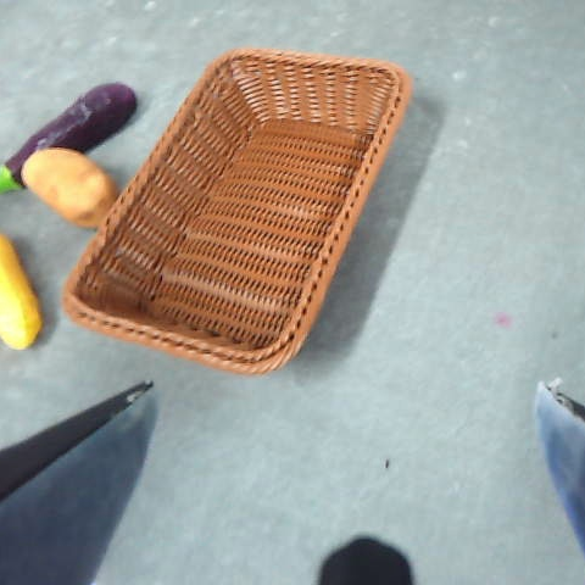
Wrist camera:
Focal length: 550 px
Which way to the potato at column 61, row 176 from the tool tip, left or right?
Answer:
left
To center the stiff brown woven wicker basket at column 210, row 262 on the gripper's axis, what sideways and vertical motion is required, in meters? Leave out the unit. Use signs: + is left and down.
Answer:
0.123, 0.071
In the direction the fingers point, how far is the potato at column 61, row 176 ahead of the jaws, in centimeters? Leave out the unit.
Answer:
36.1
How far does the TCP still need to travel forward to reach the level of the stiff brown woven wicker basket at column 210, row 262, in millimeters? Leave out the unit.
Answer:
320
